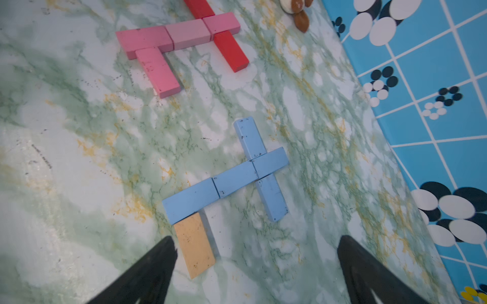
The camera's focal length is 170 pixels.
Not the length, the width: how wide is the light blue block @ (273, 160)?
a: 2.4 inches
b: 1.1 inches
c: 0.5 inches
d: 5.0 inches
b
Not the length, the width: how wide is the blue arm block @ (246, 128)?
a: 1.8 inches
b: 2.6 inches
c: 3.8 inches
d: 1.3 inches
d
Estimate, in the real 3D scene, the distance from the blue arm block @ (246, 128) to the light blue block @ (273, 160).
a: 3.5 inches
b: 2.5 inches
b
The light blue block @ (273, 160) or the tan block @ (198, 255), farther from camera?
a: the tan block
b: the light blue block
b
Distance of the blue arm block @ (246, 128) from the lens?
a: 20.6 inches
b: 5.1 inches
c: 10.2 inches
c
